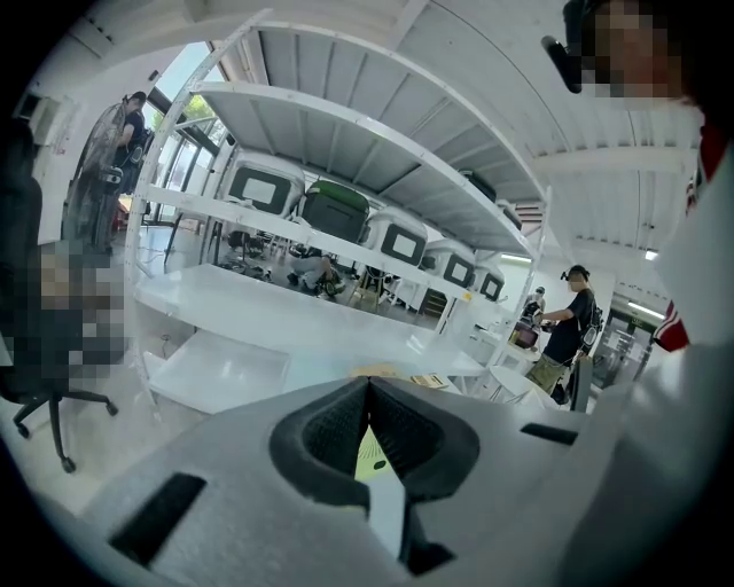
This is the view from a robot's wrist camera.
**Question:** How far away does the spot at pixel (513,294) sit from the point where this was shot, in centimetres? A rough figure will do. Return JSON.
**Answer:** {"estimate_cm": 376}

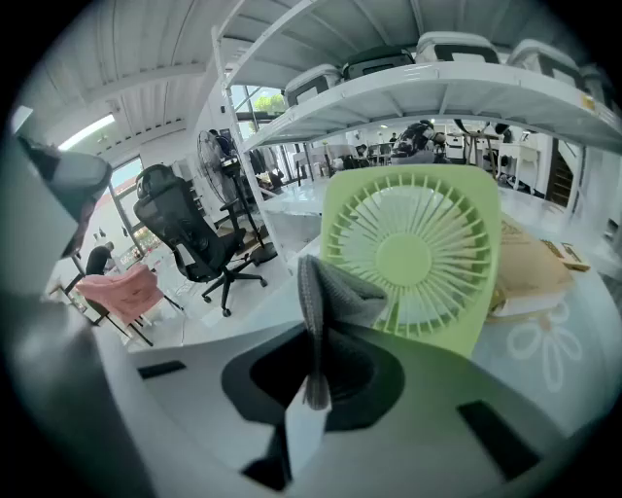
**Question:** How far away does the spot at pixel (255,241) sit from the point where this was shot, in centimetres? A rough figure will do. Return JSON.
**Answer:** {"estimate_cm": 195}

